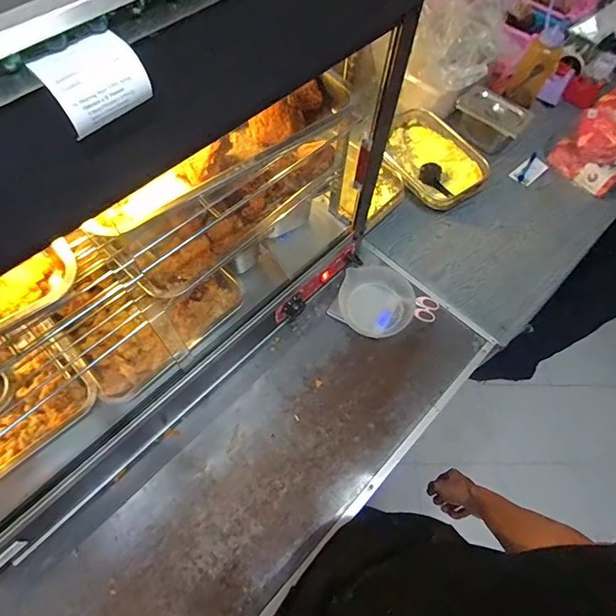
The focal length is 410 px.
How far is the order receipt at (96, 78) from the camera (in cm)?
26.1
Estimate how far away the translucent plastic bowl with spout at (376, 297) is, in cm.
87.4
